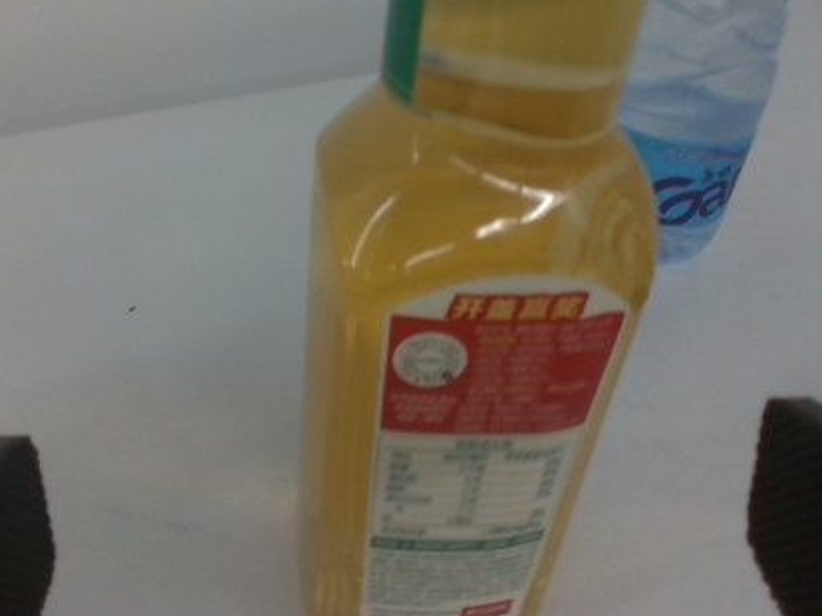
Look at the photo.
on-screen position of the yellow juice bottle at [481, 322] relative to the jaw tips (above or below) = above
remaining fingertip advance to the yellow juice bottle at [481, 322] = 0.037 meters
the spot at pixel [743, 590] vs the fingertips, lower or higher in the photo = lower
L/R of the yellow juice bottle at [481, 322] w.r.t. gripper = right
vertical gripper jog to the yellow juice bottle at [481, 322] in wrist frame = up 0.006 meters
